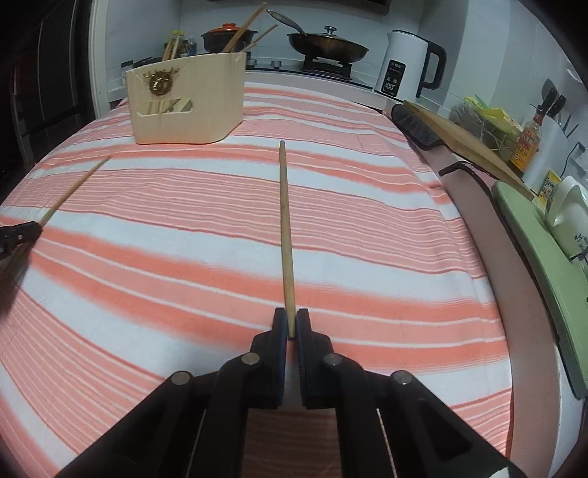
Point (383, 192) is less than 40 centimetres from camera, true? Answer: Yes
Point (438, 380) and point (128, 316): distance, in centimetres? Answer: 20.4 centimetres
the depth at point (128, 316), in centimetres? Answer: 11.3 centimetres
